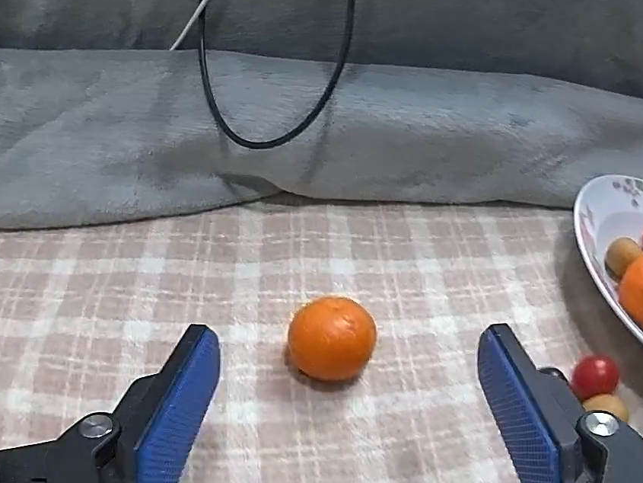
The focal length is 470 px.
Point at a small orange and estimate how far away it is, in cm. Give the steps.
Pixel: (330, 337)
Edges: (287, 339), (376, 339)
Size in pixels = 376 - 287 = 89 px
Actual size: about 3.6 cm
Depth = focal length * actual size / size in pixels = 470 * 3.6 / 89 = 19.0 cm
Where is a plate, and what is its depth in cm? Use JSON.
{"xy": [614, 206], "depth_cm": 28.9}
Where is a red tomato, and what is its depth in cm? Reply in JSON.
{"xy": [596, 375], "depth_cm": 19.0}
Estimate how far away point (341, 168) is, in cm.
25.6
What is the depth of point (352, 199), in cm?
27.2
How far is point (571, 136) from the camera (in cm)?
29.4
